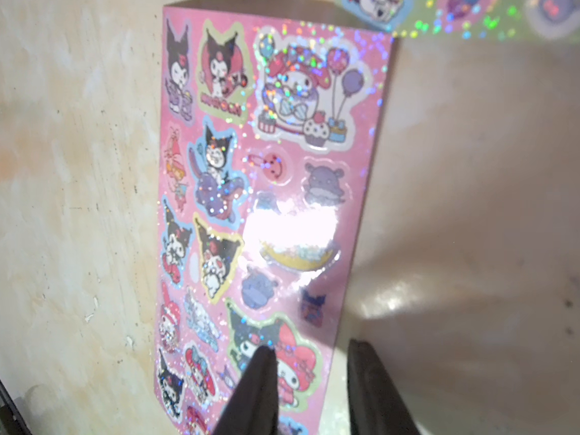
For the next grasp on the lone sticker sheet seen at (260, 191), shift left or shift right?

left

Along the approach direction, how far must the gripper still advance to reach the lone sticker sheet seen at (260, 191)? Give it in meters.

0.029

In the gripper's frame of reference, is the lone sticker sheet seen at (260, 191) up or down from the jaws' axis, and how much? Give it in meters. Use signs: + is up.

0.035

